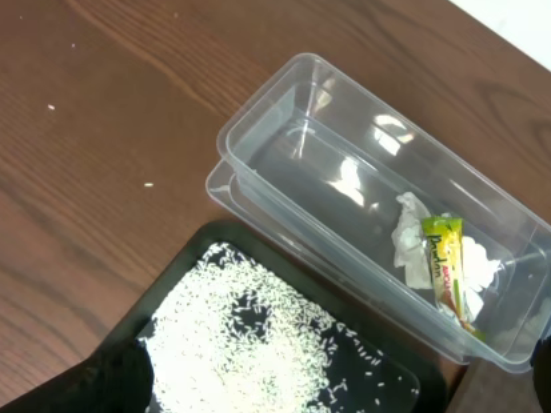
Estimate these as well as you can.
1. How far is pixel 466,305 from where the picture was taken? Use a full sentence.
Relative to the camera, pixel 466,305 sits at a depth of 0.406 metres.
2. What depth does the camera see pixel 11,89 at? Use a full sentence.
Pixel 11,89 appears at a camera distance of 0.482 metres.
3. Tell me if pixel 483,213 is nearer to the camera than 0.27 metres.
nope
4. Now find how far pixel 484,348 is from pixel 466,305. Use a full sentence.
Measured point to point, pixel 466,305 and pixel 484,348 are 0.086 metres apart.
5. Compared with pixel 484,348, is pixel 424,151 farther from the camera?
yep
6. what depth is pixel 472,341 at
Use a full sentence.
Relative to the camera, pixel 472,341 sits at a depth of 0.332 metres.
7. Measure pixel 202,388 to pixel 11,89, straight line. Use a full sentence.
The 3D distance between pixel 202,388 and pixel 11,89 comes to 0.356 metres.
